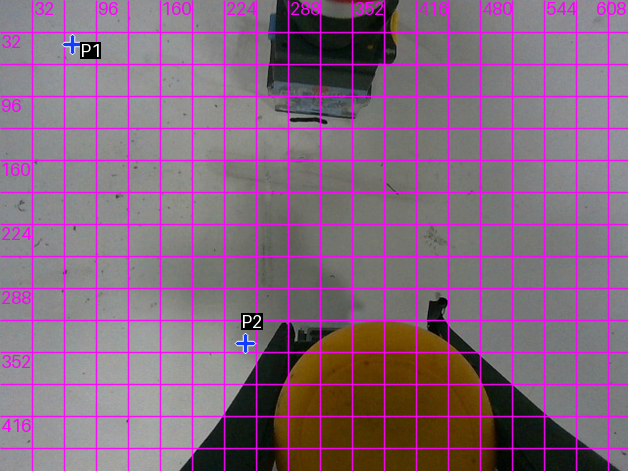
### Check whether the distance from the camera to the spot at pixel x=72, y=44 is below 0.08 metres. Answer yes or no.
no

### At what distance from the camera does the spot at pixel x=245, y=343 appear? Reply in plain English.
The photo places the spot at pixel x=245, y=343 at a depth of 0.148 metres.

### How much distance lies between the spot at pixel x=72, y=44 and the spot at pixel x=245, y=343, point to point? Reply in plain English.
Going straight from the spot at pixel x=72, y=44 to the spot at pixel x=245, y=343 covers 0.137 metres.

